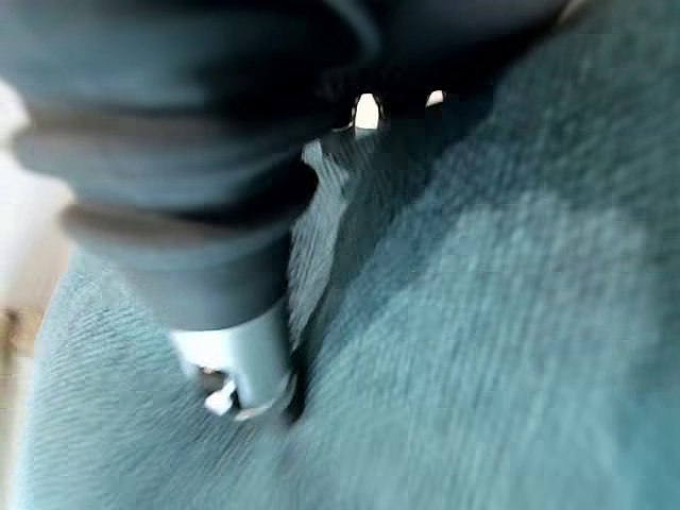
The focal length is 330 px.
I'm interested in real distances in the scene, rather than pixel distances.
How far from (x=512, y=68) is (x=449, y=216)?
0.116ft

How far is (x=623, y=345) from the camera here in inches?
1.97

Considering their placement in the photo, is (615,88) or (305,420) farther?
(305,420)

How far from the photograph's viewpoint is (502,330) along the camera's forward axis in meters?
0.06

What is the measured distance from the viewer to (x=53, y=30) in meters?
0.04

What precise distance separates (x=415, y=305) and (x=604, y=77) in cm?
5.7

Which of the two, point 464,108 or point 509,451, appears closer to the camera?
point 509,451

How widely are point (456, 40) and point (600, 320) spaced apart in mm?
66

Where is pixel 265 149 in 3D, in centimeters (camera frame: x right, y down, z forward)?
(-1.2, -2.4, 6.7)

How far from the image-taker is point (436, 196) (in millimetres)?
80

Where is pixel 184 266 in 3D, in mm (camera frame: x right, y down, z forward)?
(-27, -1, 66)

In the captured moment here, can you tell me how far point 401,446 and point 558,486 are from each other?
0.03 meters

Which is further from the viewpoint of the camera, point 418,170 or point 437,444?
point 418,170

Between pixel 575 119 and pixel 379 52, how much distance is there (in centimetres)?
4.0

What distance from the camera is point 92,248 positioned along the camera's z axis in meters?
0.07

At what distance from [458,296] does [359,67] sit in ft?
0.16

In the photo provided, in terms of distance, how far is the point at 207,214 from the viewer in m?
0.06

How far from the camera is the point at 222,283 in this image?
7.1cm

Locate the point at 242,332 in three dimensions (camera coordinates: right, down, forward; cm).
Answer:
(-1.9, 1.4, 7.9)

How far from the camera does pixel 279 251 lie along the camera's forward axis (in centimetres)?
7.4

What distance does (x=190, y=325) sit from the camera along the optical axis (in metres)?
0.08
